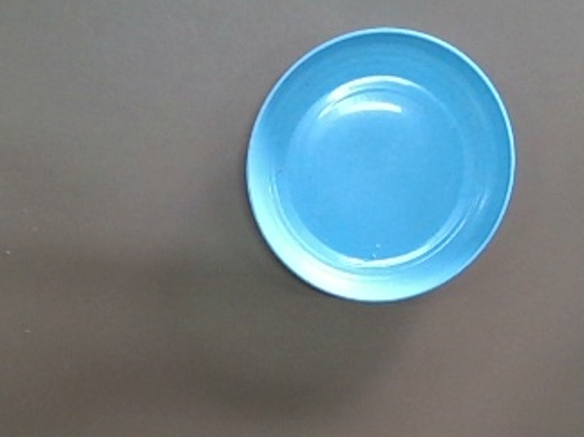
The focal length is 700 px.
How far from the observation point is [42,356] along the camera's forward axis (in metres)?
0.546

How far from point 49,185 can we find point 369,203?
9.58 inches

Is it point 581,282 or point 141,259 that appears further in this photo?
point 581,282

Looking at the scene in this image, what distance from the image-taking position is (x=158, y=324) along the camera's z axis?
551mm

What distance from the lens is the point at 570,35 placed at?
55.1 cm

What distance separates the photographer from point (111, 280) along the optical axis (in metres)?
0.543

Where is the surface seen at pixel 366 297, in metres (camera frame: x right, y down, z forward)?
(0.056, 0.061, 0.538)

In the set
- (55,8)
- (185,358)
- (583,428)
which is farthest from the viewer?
(583,428)

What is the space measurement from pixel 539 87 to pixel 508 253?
0.423ft

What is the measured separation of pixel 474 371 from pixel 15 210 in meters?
0.391

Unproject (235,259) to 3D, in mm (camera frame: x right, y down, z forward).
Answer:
(-44, 33, 550)

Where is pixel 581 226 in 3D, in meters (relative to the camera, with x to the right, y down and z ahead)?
(0.232, 0.008, 0.573)

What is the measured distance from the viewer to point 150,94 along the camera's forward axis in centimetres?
52.7

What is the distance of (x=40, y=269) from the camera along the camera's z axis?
0.536 m

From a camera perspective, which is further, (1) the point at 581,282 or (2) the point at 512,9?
(1) the point at 581,282

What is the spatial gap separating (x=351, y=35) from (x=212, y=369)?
276mm

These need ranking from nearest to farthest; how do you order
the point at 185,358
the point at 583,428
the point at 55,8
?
the point at 55,8 < the point at 185,358 < the point at 583,428

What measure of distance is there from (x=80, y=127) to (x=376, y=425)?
0.338 metres

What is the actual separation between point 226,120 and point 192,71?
0.140ft

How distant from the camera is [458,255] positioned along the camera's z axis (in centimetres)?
54.4

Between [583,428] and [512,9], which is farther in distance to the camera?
[583,428]

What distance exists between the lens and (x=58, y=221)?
0.533 m

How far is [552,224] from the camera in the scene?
22.46 inches
